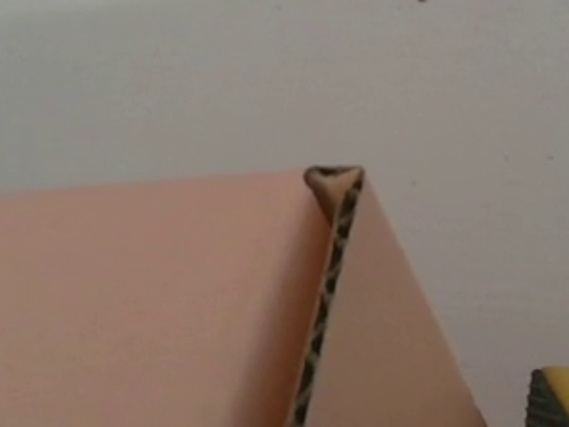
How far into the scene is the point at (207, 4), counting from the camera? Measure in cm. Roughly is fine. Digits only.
19
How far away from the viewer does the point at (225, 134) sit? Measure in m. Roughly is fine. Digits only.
0.18
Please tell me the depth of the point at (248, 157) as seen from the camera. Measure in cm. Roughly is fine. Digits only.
17
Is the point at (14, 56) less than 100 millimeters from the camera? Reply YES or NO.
NO
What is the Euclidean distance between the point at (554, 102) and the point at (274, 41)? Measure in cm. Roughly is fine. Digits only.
7
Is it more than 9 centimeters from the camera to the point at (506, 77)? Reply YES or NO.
YES
